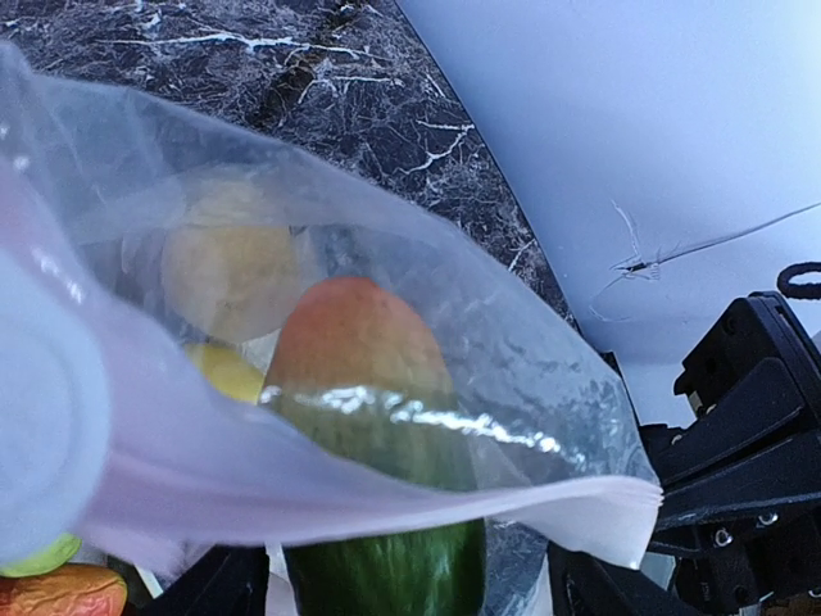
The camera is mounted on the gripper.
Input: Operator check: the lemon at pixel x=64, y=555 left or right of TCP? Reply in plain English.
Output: Aligning the TCP with the lemon at pixel x=64, y=555 requires a shift to the left.
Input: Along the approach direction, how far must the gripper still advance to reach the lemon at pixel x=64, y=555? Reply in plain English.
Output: The forward distance from the fingertips along the tool axis to the lemon at pixel x=64, y=555 is 0.9 centimeters.
